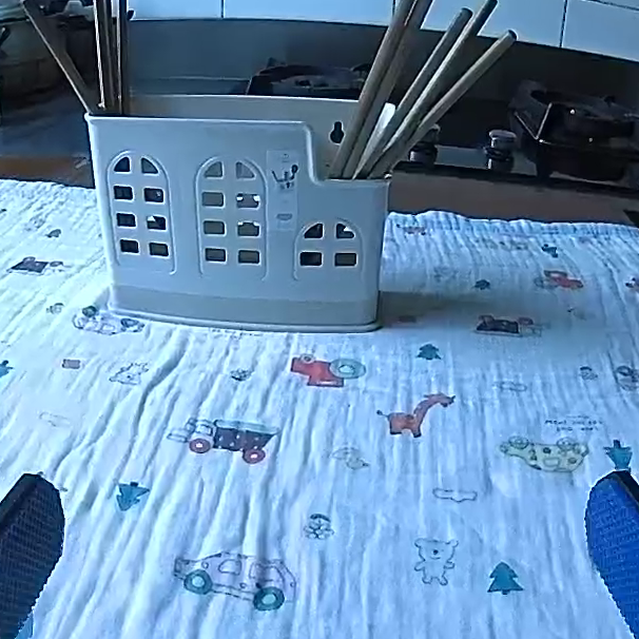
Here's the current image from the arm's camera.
**How about the white utensil holder, does it exceed 14 centimetres across?**
yes

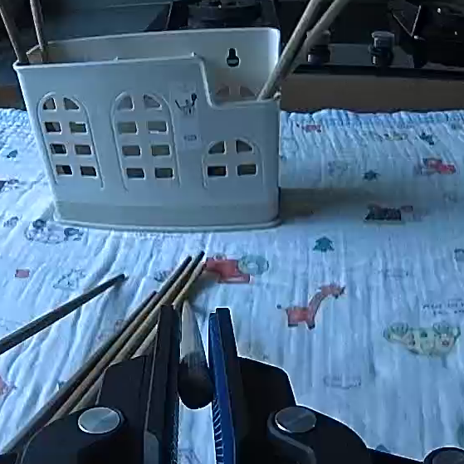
**How about the white perforated utensil holder, does it exceed 40 centimetres across?**
no

